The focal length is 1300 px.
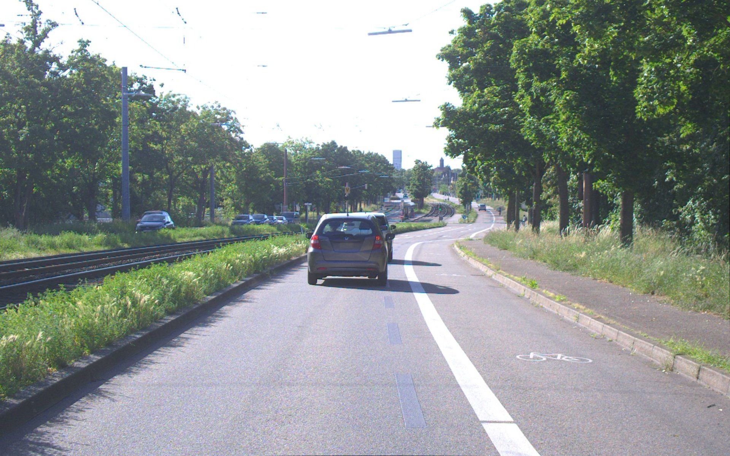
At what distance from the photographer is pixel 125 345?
42.8ft

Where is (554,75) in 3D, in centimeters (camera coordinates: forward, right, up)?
(3108, 459, 350)

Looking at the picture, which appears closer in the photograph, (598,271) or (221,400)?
(221,400)

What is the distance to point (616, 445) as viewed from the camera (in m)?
8.60

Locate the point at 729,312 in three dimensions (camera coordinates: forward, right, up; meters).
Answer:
(18.44, 5.19, -1.25)

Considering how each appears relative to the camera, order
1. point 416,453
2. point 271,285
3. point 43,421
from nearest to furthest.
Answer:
point 416,453
point 43,421
point 271,285

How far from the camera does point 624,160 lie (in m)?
30.0

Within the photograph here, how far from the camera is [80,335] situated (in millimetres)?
11227

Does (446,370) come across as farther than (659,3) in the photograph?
No

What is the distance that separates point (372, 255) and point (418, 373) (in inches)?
563

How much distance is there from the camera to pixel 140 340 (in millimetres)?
13615

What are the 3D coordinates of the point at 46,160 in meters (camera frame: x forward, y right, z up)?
(63.14, -15.34, 3.05)

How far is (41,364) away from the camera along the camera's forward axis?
10.3 meters

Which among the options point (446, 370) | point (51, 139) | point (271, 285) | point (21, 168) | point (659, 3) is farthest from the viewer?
point (21, 168)

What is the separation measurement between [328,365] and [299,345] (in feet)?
6.94

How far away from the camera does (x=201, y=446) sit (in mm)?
8353

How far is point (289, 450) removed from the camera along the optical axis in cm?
823

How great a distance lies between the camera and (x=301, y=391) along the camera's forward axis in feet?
35.8

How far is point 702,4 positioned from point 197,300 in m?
8.23

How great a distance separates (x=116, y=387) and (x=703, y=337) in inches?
286

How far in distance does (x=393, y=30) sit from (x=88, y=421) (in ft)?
127

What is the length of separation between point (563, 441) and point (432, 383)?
9.40 ft

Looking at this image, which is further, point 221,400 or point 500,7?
point 500,7
